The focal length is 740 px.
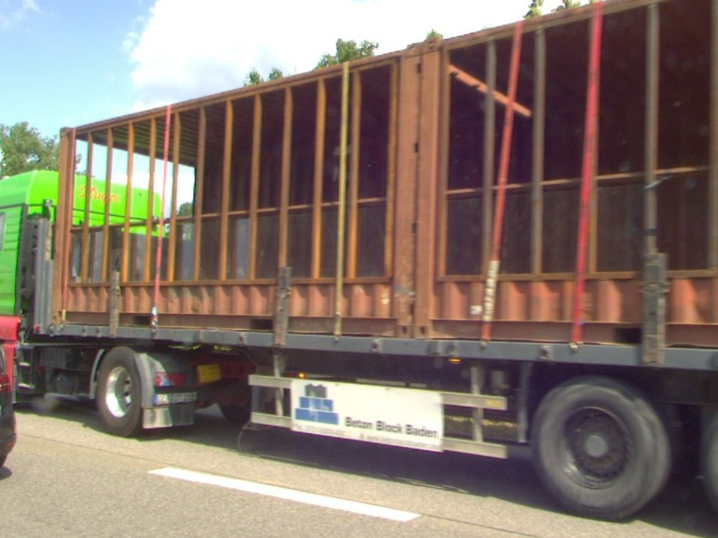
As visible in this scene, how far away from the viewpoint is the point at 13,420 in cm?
636

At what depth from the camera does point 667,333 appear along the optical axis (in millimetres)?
5049

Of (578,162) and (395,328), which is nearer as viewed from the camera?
(395,328)

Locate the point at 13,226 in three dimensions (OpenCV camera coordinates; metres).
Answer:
(-5.09, -0.59, 11.38)

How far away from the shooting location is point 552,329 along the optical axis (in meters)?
5.67

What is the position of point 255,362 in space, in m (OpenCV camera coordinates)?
(-1.30, 1.14, 9.46)

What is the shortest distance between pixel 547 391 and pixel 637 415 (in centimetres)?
77

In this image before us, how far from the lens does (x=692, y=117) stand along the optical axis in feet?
24.0

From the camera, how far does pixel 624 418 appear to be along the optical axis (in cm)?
543

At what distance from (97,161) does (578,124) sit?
6.08 meters

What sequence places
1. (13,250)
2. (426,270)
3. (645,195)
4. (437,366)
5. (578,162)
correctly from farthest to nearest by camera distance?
(13,250)
(578,162)
(645,195)
(437,366)
(426,270)

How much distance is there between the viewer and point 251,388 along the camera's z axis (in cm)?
974

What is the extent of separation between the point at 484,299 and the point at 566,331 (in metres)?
0.78

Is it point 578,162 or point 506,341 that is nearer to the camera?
point 506,341

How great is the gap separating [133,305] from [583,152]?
5.64 m

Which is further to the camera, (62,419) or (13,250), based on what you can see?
(13,250)

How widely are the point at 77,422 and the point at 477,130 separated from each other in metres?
6.46

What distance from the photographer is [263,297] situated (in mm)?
7713

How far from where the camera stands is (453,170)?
20.9 ft

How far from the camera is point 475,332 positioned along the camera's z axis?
6110mm

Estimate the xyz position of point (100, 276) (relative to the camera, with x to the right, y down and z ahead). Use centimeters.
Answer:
(-366, 10, 1084)

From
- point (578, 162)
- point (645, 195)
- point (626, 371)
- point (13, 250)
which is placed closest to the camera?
point (626, 371)

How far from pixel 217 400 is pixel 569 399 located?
4.79 m
